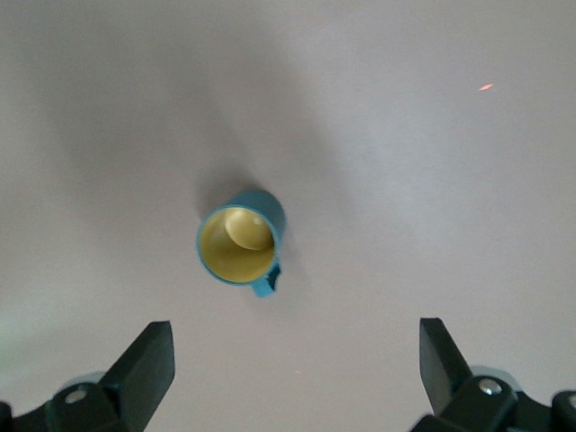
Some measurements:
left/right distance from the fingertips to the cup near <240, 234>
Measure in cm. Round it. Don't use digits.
Eight centimetres left.
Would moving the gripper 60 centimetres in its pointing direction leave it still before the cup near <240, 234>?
No.
